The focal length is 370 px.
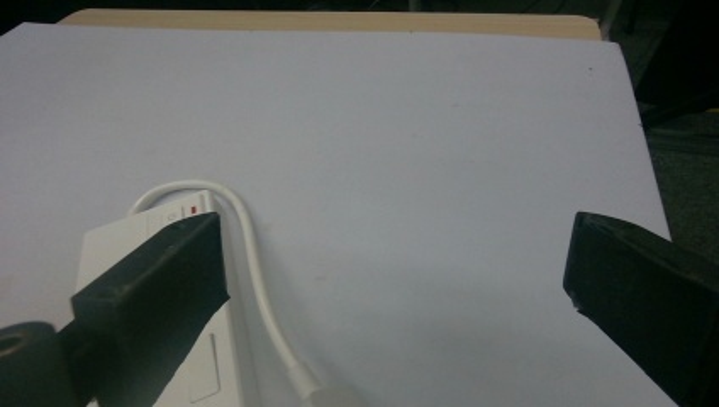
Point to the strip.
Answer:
(170, 356)

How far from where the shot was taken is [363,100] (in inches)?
13.27

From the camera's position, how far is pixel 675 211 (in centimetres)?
89.2

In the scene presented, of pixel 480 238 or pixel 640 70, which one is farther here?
pixel 640 70

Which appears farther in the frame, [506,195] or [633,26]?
[633,26]

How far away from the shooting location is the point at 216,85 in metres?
0.386

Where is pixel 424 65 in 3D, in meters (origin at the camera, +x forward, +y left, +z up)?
(0.360, -0.064, 0.135)

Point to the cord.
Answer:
(246, 246)

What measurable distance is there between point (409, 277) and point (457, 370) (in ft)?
0.187

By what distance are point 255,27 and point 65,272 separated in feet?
1.206

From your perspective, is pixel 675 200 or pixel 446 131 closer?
pixel 446 131

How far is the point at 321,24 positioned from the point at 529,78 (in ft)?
0.893

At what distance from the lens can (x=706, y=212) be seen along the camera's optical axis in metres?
0.878

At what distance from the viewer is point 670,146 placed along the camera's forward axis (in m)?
1.013

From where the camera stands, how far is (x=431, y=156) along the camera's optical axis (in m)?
0.281

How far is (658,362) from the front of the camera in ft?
0.230

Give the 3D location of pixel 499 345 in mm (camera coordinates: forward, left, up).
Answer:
(190, -73, -74)

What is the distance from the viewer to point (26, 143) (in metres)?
0.360

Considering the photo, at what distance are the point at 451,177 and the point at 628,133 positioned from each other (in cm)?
13.8
